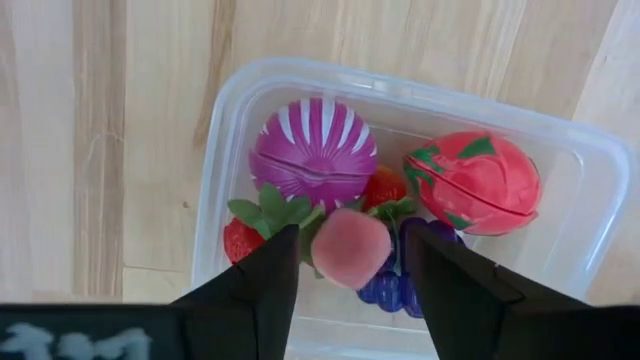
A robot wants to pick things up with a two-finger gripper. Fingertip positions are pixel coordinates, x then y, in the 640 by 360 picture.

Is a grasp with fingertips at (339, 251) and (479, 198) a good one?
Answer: No

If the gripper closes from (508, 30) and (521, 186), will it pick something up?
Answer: No

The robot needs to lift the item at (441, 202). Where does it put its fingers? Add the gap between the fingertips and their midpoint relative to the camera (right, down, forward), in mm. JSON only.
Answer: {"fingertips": [[422, 229], [495, 113]], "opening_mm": 69, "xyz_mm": [71, -4, 166]}

